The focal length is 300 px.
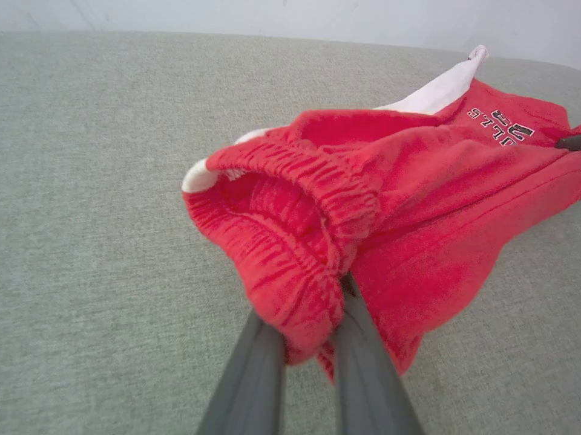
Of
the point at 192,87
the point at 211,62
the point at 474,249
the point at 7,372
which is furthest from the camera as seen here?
the point at 211,62

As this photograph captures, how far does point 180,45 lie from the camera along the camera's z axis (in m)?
0.29

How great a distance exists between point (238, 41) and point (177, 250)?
0.25 m

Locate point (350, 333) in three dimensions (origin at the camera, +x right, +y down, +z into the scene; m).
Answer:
(0.014, 0.028, 0.068)

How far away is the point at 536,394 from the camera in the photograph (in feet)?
0.46

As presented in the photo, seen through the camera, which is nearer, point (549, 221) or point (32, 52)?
point (549, 221)

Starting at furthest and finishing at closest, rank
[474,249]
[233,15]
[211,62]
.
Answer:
[233,15], [211,62], [474,249]

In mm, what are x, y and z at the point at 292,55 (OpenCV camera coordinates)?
(2, -162, 305)

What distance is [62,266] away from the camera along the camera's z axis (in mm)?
147

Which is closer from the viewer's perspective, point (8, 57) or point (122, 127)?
point (122, 127)

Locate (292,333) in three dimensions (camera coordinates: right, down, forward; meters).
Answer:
(0.000, 0.028, 0.070)

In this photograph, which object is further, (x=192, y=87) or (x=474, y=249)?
(x=192, y=87)

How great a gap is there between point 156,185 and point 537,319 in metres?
0.24

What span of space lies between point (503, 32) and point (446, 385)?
0.64 metres

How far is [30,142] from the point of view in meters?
0.19

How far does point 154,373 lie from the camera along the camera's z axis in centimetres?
12.7

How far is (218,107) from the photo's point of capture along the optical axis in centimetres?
22.8

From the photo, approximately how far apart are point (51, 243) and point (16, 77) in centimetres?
16.0

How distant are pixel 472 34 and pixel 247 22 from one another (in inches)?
15.28

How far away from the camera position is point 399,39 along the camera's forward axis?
492mm

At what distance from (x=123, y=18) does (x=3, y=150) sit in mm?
328

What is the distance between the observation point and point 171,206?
0.17 m

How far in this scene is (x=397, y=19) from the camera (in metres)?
0.46
